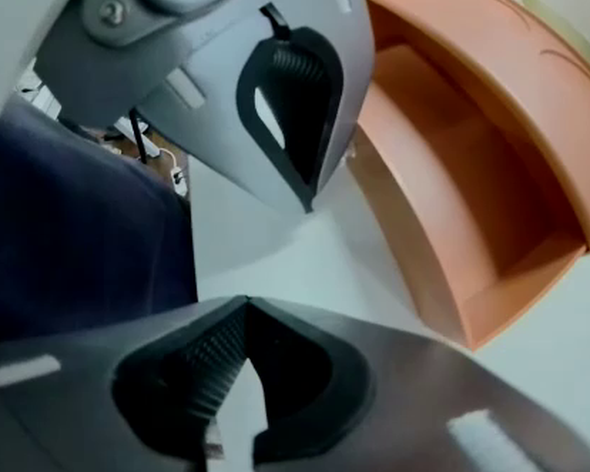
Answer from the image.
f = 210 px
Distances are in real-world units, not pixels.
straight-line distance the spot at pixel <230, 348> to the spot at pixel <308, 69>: 12.4 centimetres
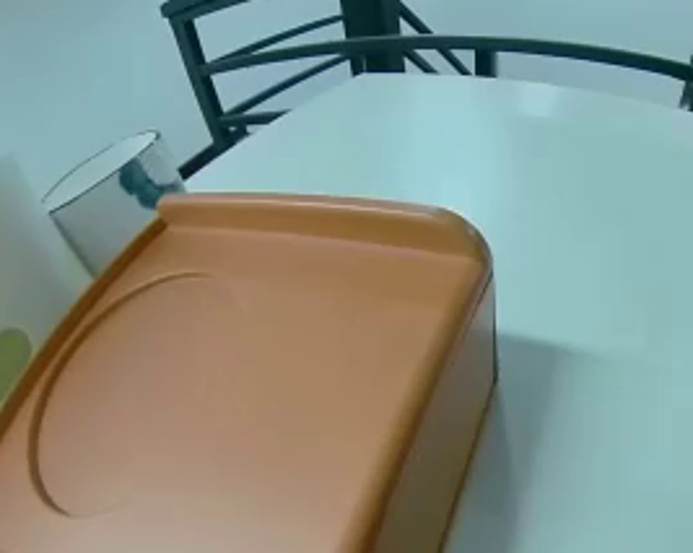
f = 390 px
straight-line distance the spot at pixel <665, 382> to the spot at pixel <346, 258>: 14.0 centimetres
